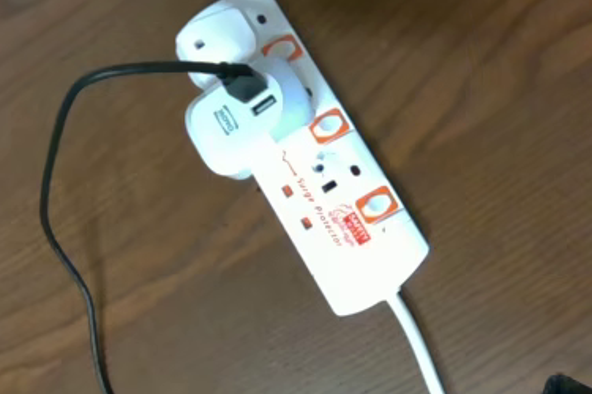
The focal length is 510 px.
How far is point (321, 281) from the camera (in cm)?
30.1
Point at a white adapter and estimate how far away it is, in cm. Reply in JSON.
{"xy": [283, 137], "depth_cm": 27.9}
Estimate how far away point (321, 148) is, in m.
0.298
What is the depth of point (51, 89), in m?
0.375
